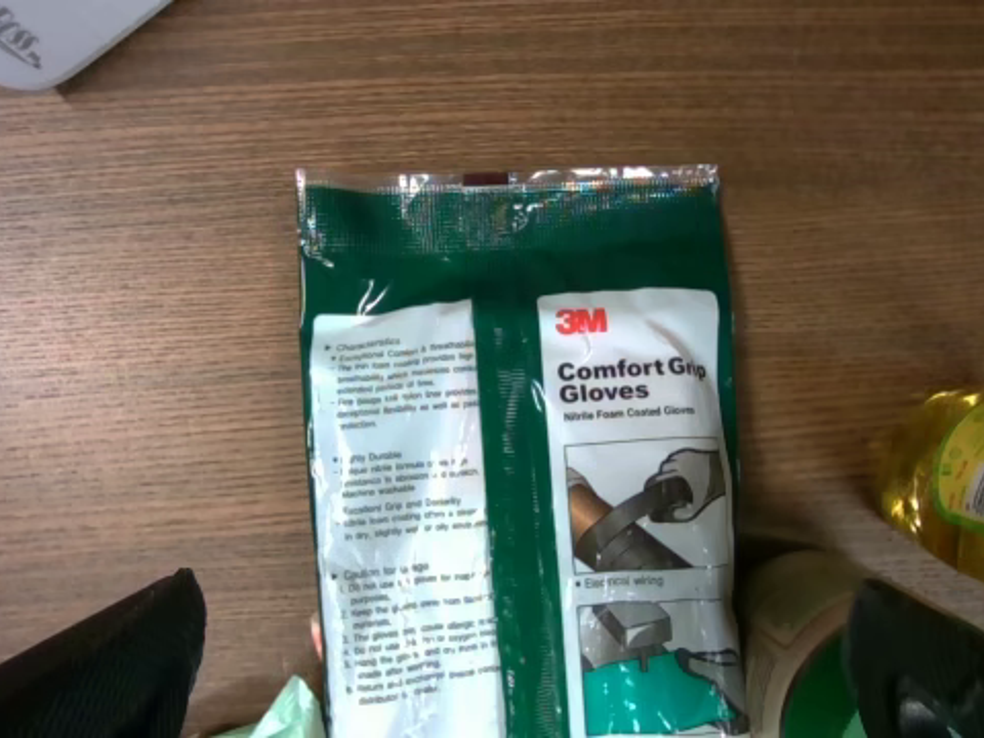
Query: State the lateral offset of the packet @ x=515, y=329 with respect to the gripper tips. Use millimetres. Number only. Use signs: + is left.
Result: 4
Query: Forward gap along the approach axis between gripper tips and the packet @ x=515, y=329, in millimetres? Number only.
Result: 121
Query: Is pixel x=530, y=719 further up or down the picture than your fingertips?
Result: down
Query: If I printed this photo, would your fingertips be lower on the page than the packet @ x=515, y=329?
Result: yes
